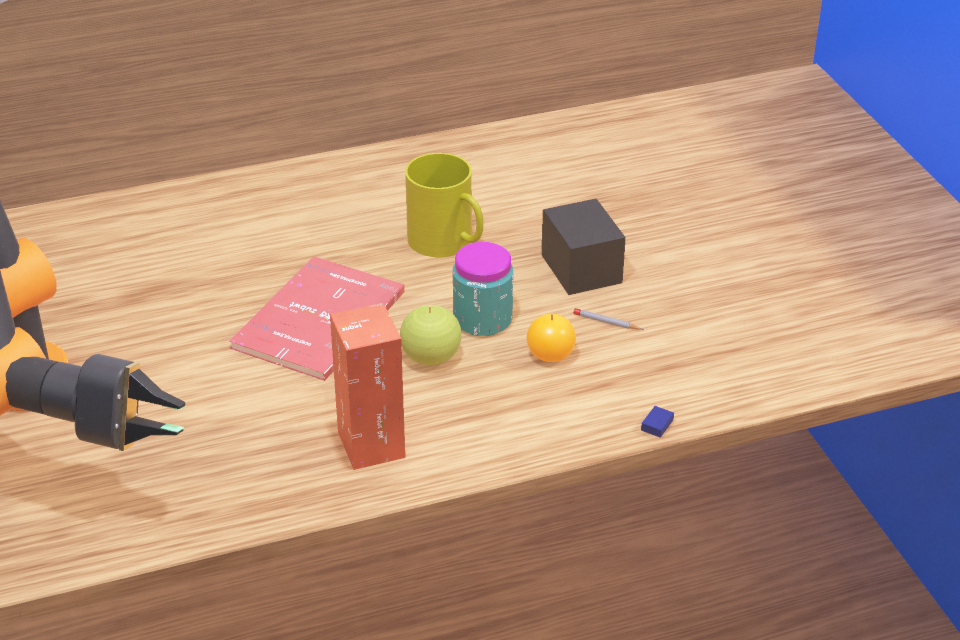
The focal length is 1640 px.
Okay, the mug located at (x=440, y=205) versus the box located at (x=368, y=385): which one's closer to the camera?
the box

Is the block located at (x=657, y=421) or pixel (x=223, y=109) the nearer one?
the block located at (x=657, y=421)

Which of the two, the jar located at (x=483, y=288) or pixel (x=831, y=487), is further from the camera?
pixel (x=831, y=487)

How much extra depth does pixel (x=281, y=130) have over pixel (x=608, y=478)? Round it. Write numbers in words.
three feet

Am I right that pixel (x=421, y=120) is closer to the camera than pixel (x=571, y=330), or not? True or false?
false

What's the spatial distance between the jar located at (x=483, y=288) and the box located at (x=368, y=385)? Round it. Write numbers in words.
one foot

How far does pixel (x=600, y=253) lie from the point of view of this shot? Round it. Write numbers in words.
seven feet

